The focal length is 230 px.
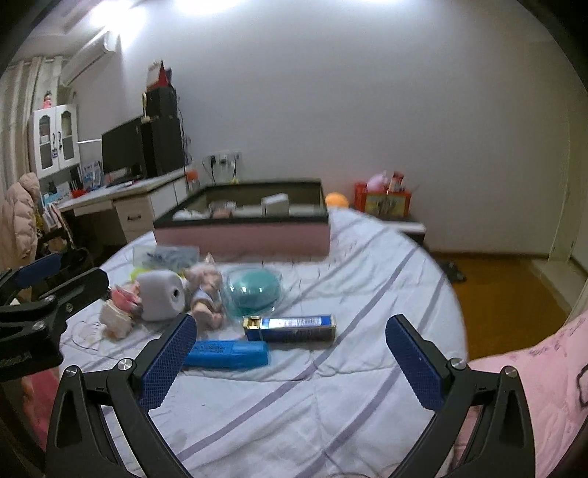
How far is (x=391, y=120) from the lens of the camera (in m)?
1.16

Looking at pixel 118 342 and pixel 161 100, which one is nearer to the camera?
pixel 118 342

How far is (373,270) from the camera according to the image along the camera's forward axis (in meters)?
0.27

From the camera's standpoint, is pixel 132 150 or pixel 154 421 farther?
pixel 132 150

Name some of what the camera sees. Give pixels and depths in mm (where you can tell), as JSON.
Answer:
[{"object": "blue bar", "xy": [228, 353], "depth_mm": 163}, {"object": "dark blue box", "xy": [294, 327], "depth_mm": 184}, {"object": "grey box", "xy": [162, 294], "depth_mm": 190}, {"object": "pink pillow", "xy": [533, 386]}]

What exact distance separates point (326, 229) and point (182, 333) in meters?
0.24

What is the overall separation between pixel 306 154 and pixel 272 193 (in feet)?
3.19

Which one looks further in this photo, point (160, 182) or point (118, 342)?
point (160, 182)

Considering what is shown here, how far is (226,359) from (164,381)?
0.10 m

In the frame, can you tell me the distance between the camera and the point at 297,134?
128.3 centimetres

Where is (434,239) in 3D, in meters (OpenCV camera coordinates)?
(1.147, -0.097, 1.521)

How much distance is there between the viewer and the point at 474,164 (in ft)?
3.88

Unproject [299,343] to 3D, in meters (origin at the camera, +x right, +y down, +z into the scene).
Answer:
(0.009, 0.080, 0.188)

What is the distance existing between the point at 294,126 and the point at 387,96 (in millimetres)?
650

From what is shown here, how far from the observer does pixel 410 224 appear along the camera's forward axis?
1169 mm

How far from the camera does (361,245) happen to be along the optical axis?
0.34 m

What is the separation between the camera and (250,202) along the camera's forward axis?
1.711 feet

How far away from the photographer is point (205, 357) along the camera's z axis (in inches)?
6.31
